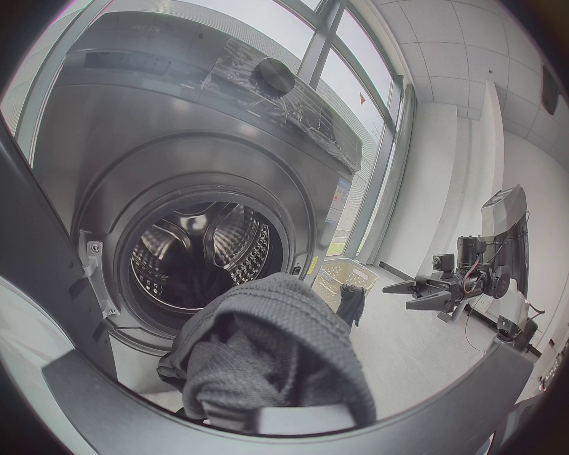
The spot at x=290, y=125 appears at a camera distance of 8 inches.
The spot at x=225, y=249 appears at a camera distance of 22 inches.
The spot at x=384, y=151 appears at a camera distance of 65 inches.
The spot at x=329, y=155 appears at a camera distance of 11 inches.
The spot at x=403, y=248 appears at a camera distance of 72 inches.
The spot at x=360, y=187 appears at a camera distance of 68 inches.
